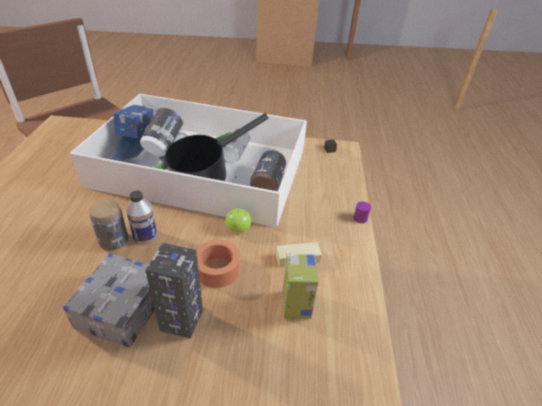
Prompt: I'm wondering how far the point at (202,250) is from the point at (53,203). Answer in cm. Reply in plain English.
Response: My estimate is 49.6 cm.

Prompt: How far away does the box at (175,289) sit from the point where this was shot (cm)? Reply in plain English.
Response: That's 71.6 cm.

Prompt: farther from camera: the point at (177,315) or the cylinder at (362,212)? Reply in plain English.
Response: It's the cylinder at (362,212).

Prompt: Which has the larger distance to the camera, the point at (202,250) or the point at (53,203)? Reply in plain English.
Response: The farther one is the point at (53,203).

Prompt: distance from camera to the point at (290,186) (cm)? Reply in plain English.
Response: The camera is 120.7 cm from the point at (290,186).

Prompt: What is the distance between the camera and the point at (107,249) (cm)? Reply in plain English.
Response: Maybe 98.3 cm.

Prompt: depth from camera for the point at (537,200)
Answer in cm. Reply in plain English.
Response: Estimated at 233.1 cm.

